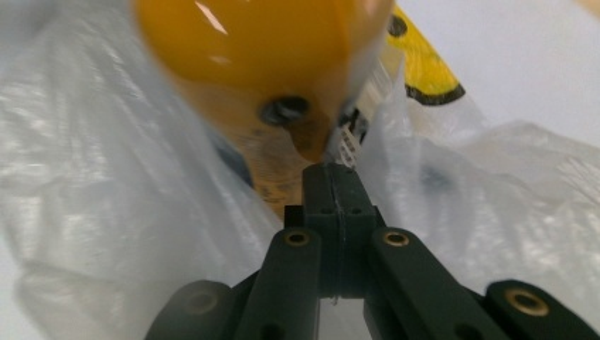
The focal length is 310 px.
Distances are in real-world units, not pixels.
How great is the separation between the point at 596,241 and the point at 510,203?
0.046 metres

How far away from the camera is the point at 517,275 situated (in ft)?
0.525

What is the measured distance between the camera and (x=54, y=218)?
0.170m

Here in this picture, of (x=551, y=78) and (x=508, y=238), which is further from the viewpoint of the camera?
(x=551, y=78)

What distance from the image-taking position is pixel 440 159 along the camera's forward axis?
171mm

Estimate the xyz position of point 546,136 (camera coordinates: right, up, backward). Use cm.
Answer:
(15.9, 2.1, -19.6)

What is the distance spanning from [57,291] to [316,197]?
15.8 centimetres

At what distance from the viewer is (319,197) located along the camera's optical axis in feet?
0.289

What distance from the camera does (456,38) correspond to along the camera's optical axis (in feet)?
0.755

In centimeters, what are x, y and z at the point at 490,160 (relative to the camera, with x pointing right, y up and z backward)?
(11.5, 0.5, -18.4)

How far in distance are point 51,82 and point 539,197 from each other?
0.315m

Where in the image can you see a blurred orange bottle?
(262,48)

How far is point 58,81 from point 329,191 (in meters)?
0.217

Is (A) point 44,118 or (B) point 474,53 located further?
(B) point 474,53

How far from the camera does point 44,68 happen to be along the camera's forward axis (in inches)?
8.29

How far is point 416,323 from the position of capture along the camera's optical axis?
0.166ft

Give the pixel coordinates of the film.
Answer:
(106, 176)

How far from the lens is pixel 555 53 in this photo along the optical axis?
22.5 cm
